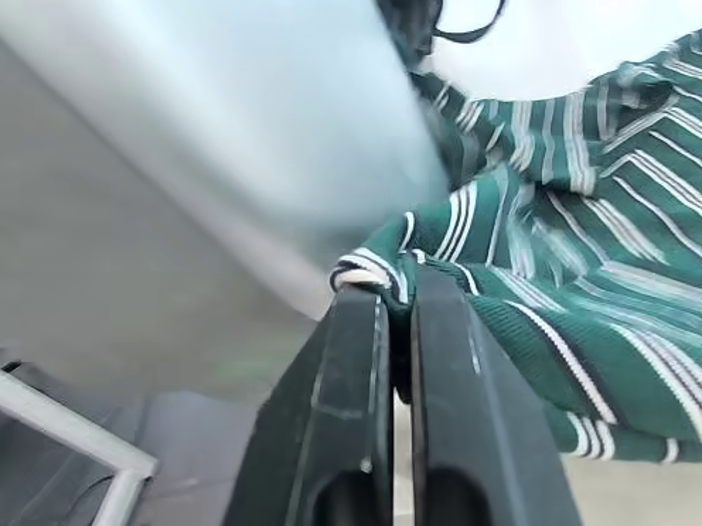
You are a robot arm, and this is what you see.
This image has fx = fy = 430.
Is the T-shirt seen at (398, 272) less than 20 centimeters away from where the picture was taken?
yep

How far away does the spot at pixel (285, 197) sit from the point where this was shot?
12.5 centimeters

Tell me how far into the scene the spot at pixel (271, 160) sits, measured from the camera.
12.3 centimeters

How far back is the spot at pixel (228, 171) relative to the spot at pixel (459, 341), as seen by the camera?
4.7 centimeters

